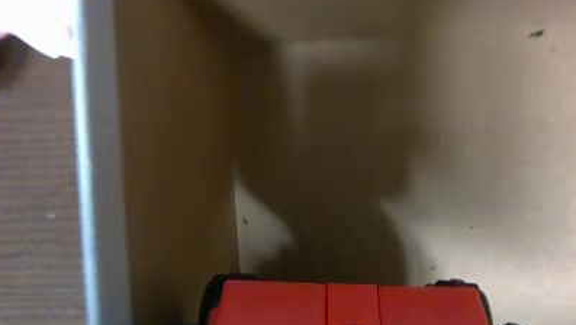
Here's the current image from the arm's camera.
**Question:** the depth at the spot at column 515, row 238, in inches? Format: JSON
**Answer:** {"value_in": 6.6}

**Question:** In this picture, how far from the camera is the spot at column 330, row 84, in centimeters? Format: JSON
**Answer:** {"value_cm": 17.8}

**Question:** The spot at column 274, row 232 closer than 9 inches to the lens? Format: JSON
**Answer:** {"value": true}

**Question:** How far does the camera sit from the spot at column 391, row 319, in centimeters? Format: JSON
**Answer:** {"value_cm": 7.5}

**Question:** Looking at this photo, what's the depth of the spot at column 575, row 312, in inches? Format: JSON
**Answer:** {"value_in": 6.4}

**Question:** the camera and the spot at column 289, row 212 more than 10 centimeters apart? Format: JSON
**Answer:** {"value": true}

